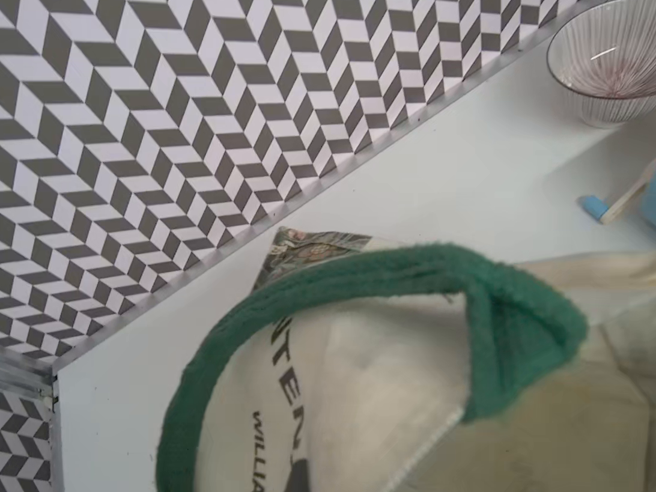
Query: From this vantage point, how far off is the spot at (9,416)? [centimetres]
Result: Around 42.8 centimetres.
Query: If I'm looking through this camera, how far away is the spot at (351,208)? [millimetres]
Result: Around 477 millimetres.
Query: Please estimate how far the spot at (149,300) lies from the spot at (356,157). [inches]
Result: Around 12.3 inches.
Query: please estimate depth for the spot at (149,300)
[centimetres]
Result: Around 48.9 centimetres.
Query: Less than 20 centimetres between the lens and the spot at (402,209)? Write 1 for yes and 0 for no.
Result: 0
